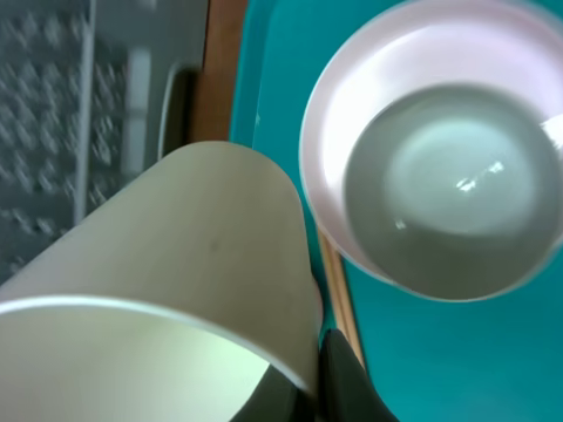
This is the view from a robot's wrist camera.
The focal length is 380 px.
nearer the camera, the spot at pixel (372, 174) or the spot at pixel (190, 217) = spot at pixel (190, 217)
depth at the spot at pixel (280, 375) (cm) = 7
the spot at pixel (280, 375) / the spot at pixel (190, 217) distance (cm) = 4
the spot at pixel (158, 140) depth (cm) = 35
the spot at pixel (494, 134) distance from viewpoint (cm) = 23
